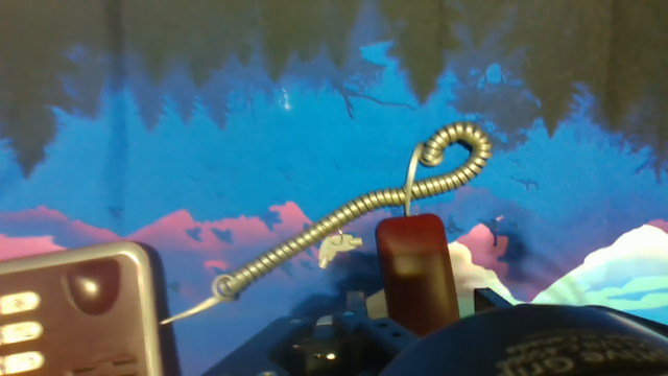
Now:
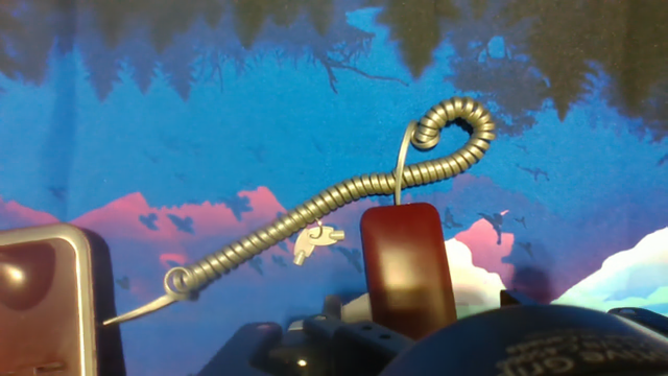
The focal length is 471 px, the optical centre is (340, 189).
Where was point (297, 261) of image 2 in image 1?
[322, 265]
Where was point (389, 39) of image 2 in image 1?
[399, 69]
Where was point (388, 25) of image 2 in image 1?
[398, 57]
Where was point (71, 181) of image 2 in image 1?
[127, 201]
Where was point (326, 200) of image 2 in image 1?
[345, 212]
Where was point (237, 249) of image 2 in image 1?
[271, 256]
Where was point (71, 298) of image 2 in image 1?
[137, 303]
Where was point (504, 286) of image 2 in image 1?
[499, 281]
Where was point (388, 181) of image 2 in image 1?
[399, 195]
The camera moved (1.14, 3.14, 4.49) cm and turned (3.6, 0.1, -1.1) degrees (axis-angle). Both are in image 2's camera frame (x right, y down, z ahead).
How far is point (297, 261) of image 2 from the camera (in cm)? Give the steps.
Match in image 1: (322, 265)
Lens distortion: small
With the camera's turn undone = (322, 265) rotated by (-3.6, -0.1, 1.1) degrees = (319, 295)
Parallax in y = 295 - 261 = 34 px
Pixels from centre = 295 - 189 = 106 px
Depth = (focal length * move down - pixels from centre * move ahead) / parallax = (471 * 3.14 - 106 * 4.49) / 34 = (1478.94 - 475.94) / 34 = 1003 / 34 = 29.5 cm
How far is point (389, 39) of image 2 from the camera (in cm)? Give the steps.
Match in image 1: (399, 69)
Lens distortion: small
With the camera's turn undone = (399, 69) rotated by (-3.6, -0.1, 1.1) degrees = (399, 101)
Parallax in y = 101 - 39 = 62 px
Pixels from centre = 101 - 189 = -88 px
Depth = (focal length * move down - pixels from centre * move ahead) / parallax = (471 * 3.14 - (-88) * 4.49) / 62 = (1478.94 - (-395.12)) / 62 = 1874.06 / 62 = 30.2 cm
